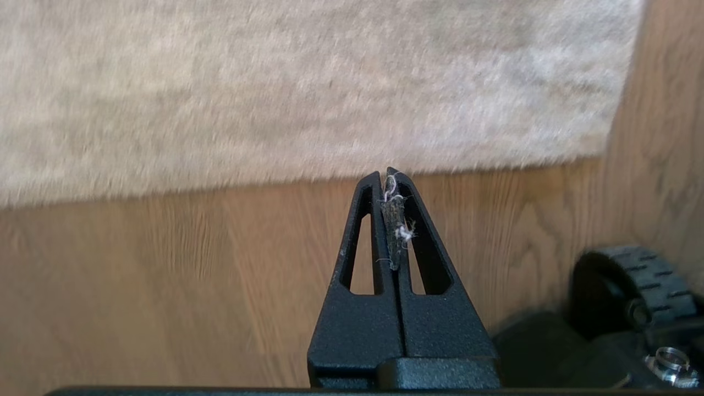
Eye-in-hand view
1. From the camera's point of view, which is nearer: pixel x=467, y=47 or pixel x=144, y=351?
Pixel x=467, y=47
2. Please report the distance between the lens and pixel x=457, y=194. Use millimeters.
467mm
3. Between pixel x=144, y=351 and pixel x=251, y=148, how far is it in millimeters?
380mm
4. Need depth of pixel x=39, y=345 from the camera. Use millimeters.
538mm
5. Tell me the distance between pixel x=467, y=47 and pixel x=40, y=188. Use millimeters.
529mm
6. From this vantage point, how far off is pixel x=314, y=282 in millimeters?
510mm
